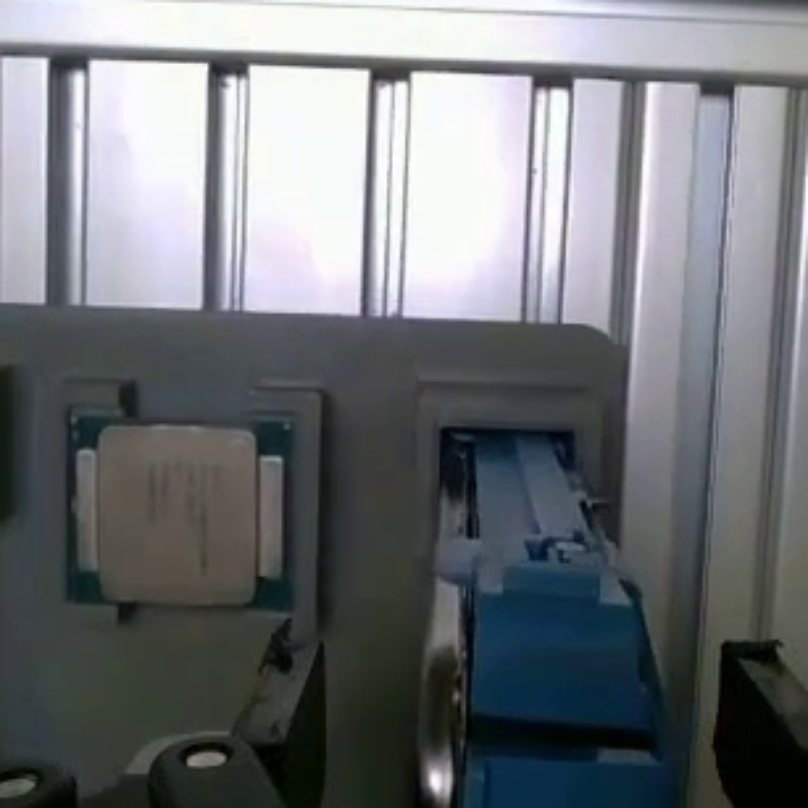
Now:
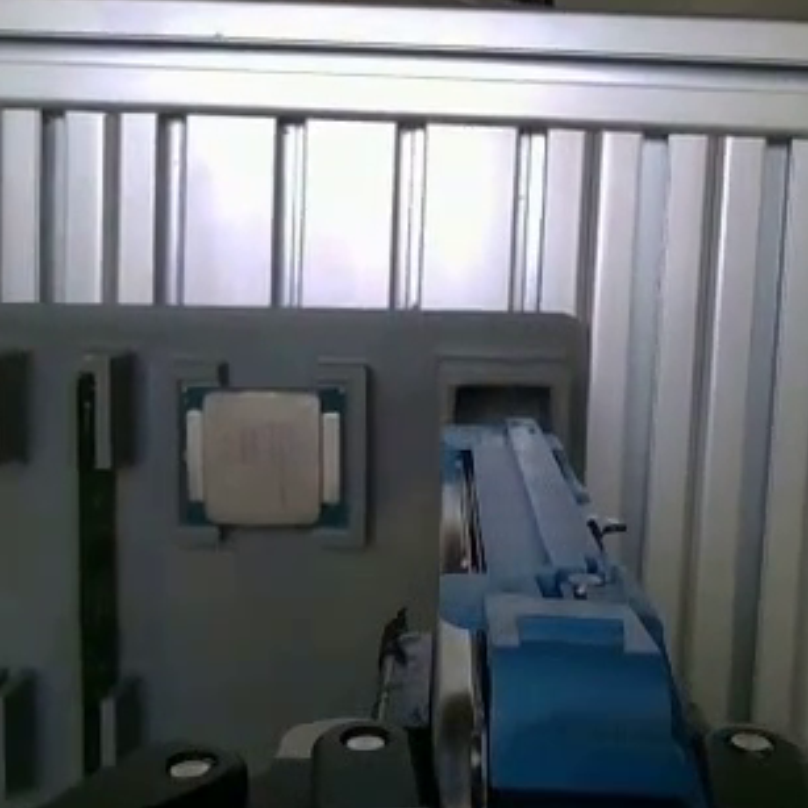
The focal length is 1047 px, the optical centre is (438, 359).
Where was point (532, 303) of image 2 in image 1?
[552, 314]
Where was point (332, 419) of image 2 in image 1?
[273, 465]
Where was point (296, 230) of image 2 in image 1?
[237, 214]
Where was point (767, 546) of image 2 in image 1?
out of view
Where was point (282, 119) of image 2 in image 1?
[218, 67]
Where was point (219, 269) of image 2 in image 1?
[130, 264]
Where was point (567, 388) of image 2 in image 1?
[596, 430]
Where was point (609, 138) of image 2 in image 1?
[653, 90]
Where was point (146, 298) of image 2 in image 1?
[36, 298]
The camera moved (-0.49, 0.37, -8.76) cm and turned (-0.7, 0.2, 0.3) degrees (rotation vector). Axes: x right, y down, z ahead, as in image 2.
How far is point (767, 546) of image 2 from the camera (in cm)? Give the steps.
Same point in image 1: out of view, so can't triangulate
Depth: about 34.7 cm
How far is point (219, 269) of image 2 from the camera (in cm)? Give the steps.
Same point in image 1: (130, 264)
Lens distortion: small
With the camera's turn undone = (130, 264) rotated by (0.7, -0.2, -0.3) degrees = (125, 253)
Parallax in x = 125 - 219 = -94 px
Pixels from centre = 125 - 438 = -313 px
Depth = (focal length * move right - pixels from centre * move ahead) / parallax = (1047 * (-0.49) - (-313) * (-8.76)) / (-94) = (-513.03 - 2741.88) / (-94) = -3254.91 / (-94) = 34.6 cm
